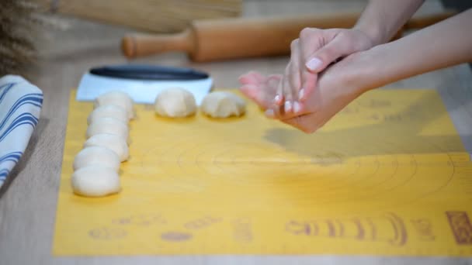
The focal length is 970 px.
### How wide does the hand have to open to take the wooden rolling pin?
0.052 metres

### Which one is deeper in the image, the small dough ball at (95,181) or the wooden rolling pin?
The wooden rolling pin

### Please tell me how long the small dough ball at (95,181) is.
0.048 metres

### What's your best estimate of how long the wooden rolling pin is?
0.461 metres

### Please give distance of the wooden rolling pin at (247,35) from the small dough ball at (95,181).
0.446 metres

